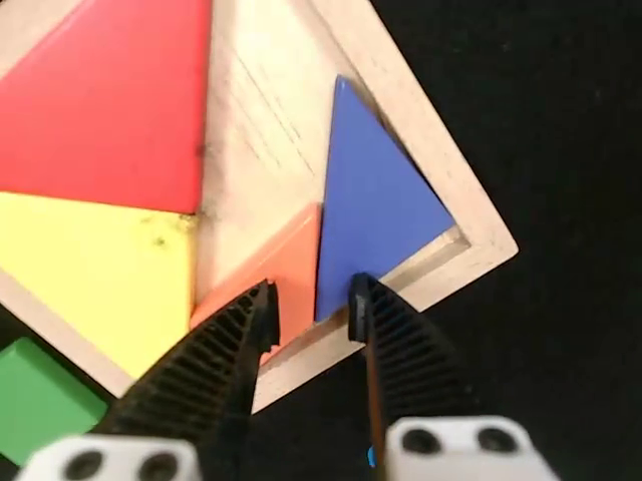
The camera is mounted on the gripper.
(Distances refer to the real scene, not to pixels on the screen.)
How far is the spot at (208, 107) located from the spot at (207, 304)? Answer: 56 millimeters.
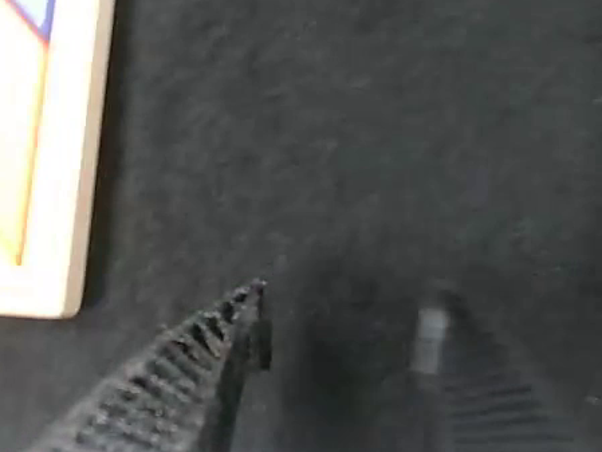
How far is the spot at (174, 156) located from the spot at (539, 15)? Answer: 90 millimeters.
